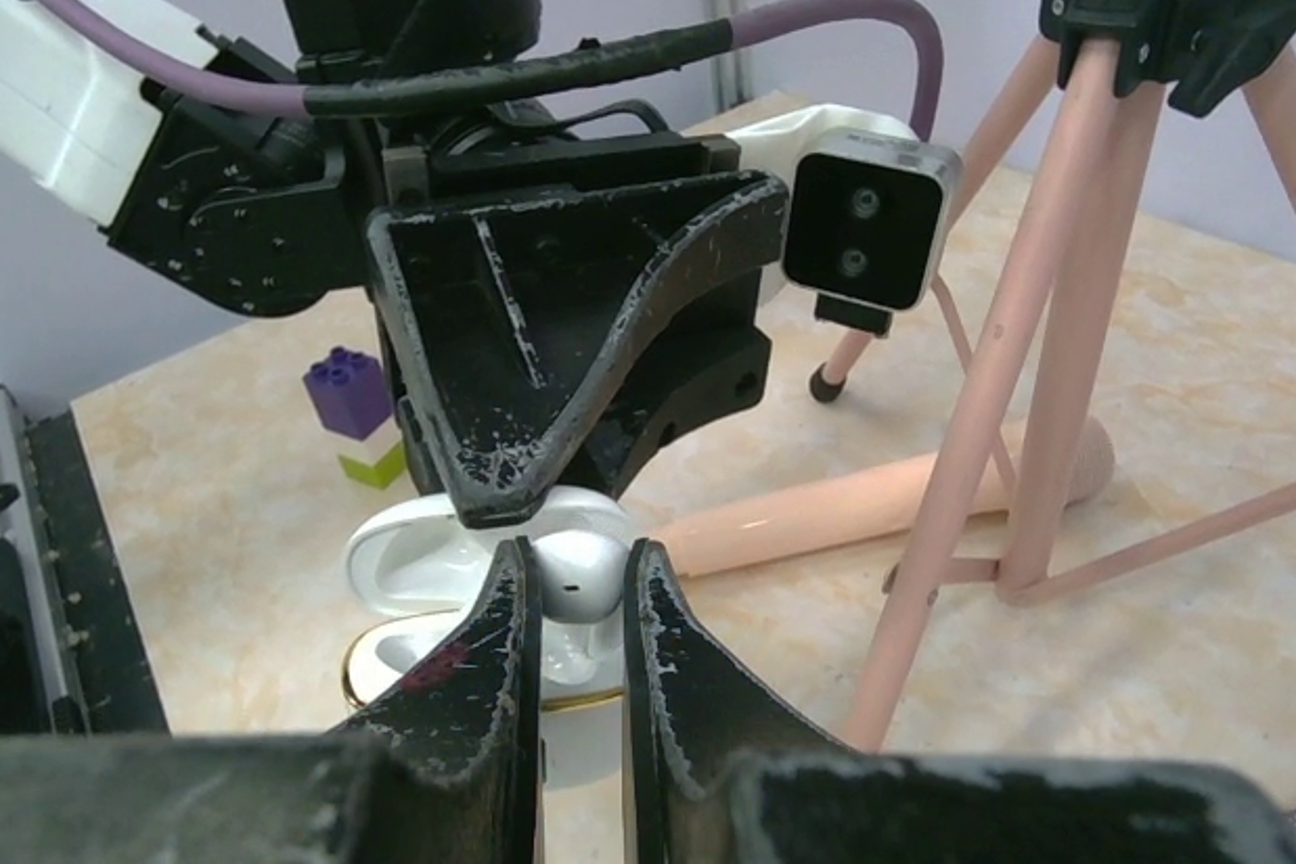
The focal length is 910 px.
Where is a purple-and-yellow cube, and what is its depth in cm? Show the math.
Location: (352, 396)
Edge pixels: (330, 352), (392, 482)
Apparent size = √((392 − 330)² + (482 − 352)²) = 144 px
Real size ≈ 8.6 cm
Depth = focal length × real size ÷ apparent size = 910 × 8.6 ÷ 144 = 54.3 cm
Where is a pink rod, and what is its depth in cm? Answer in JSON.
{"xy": [861, 515], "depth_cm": 44.1}
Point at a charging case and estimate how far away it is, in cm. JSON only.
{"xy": [405, 542], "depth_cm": 15.6}
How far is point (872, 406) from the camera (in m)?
0.538
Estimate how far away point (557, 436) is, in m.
0.164
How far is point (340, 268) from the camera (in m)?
0.284
